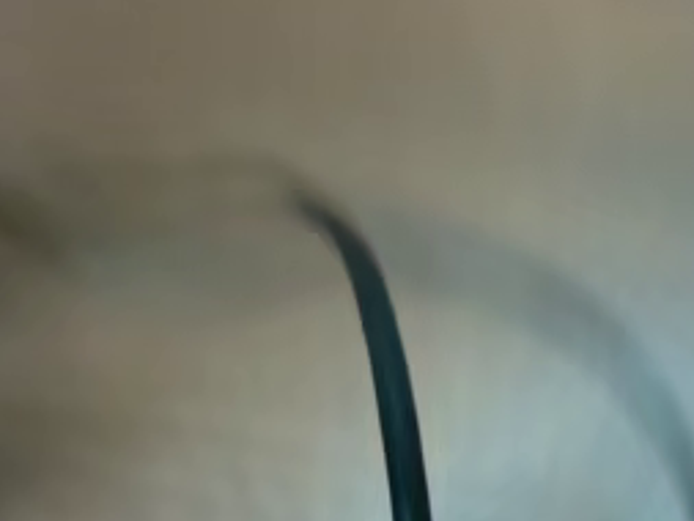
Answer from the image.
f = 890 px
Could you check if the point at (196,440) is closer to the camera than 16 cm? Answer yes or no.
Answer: No
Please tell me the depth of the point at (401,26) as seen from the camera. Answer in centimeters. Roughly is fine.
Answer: 38 cm
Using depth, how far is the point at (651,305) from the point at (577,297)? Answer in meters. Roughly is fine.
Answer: 0.03 m
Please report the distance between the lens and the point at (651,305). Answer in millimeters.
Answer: 319 mm
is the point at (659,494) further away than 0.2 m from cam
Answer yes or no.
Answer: Yes
